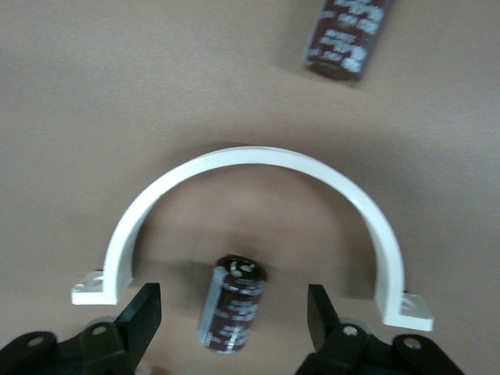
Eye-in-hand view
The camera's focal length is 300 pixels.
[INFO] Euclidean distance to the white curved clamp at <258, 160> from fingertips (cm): 8.0
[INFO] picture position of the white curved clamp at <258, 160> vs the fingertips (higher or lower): higher
